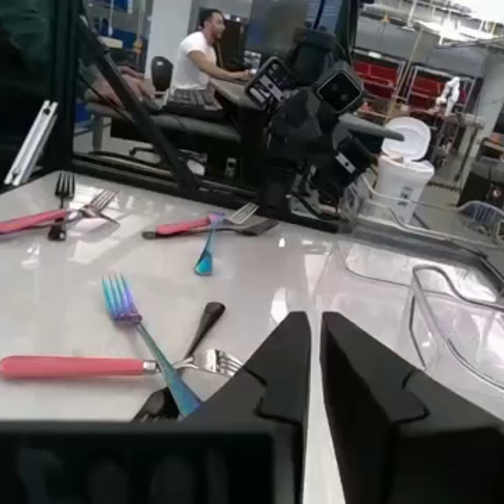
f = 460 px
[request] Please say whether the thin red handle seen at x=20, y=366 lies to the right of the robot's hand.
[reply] Nope.
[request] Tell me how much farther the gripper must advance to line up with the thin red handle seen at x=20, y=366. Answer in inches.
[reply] 6.6 inches.
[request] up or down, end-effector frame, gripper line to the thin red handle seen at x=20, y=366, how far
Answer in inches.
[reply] 4.9 inches down.
